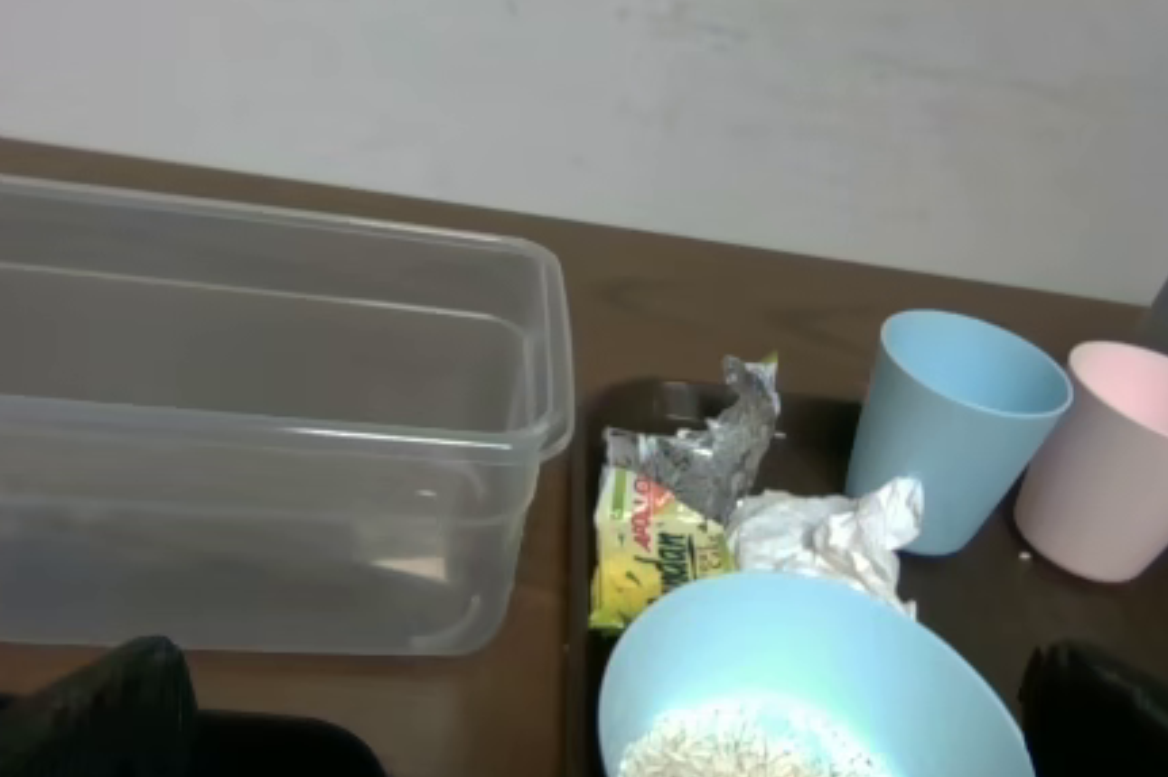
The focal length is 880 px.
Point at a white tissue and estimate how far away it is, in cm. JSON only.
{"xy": [830, 537], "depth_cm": 33.2}
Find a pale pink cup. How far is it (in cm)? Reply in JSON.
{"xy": [1131, 504], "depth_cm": 34.4}
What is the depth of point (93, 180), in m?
0.54
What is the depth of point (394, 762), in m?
0.26
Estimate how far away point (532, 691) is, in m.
0.28
